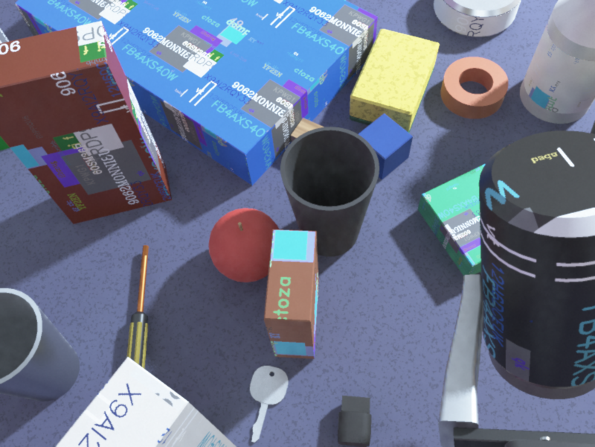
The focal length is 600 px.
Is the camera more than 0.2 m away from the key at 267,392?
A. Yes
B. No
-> A. Yes
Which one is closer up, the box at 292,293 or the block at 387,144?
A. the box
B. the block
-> A. the box
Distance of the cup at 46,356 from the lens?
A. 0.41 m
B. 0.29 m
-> A. 0.41 m
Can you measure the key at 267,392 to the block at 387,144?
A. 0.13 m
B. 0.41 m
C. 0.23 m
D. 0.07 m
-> C. 0.23 m
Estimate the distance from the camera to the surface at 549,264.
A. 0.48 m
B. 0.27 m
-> B. 0.27 m
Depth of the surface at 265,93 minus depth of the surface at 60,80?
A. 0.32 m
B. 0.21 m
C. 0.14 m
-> C. 0.14 m
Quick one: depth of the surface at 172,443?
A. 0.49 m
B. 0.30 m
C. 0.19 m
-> B. 0.30 m
